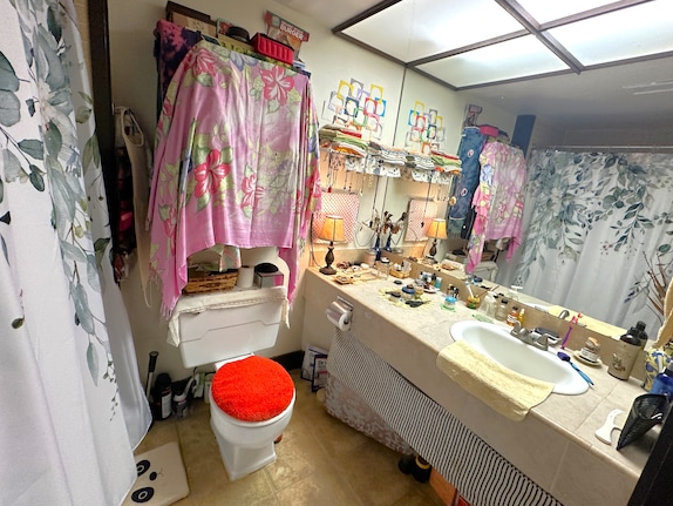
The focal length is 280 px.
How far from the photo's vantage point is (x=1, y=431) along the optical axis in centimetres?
54

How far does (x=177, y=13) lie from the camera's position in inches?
45.0

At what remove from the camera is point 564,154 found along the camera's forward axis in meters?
1.22

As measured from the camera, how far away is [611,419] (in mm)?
869

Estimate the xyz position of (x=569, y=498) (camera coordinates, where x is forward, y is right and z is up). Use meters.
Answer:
(0.83, 0.68, -0.71)

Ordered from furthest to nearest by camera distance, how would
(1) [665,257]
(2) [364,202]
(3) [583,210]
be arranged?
(2) [364,202], (3) [583,210], (1) [665,257]

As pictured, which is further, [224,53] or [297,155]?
[297,155]

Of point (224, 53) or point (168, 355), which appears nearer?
point (224, 53)

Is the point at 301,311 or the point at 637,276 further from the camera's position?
the point at 301,311

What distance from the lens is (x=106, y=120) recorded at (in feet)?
3.78

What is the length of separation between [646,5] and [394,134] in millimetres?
1168

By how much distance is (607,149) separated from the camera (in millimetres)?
1105

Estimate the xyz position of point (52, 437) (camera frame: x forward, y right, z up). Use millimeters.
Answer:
(616, -616, -398)

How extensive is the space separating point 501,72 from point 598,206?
0.81m

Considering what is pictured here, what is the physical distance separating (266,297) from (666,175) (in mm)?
1740

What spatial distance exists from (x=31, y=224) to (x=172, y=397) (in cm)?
140

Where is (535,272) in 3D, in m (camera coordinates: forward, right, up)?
(1.36, 0.96, -0.09)

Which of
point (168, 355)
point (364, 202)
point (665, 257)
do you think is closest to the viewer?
point (665, 257)

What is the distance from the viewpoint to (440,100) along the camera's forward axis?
172 centimetres

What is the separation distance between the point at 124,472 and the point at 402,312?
4.41ft

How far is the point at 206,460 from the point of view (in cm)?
146

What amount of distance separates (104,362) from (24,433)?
0.49 metres

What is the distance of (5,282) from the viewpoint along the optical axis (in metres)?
0.50
